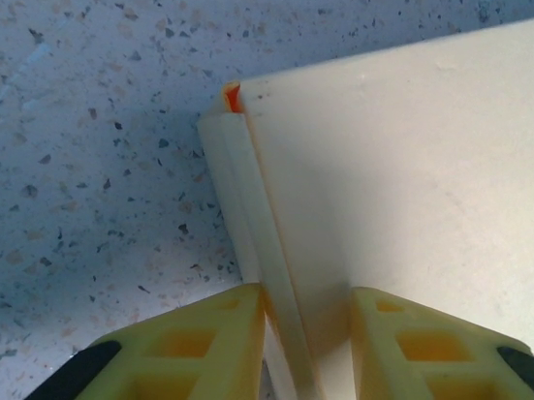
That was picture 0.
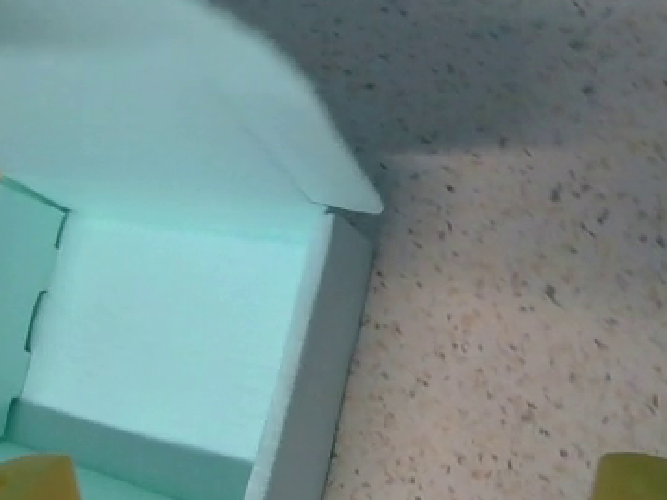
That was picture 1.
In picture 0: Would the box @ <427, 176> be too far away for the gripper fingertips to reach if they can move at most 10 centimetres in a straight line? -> No.
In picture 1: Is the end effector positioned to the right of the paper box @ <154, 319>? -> Yes.
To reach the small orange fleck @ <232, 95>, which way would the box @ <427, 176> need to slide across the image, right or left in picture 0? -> Left.
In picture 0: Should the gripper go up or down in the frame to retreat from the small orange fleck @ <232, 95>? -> Down.
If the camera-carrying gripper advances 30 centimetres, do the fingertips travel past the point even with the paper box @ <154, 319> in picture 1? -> Yes.
